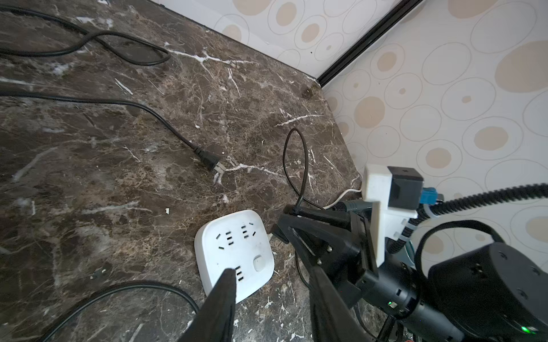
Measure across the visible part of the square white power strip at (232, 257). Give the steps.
Physical size ≈ 10.0 cm
Edge pixels: (198, 268), (270, 247)
Apparent size = √((270 - 198)² + (268 - 247)²) = 75 px
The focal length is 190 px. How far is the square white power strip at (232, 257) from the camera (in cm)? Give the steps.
Distance = focal length · physical size / apparent size = 190 · 10.0 / 75 = 25.3 cm
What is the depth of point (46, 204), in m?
0.178
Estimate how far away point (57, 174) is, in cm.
19.0
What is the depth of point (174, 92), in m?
0.311
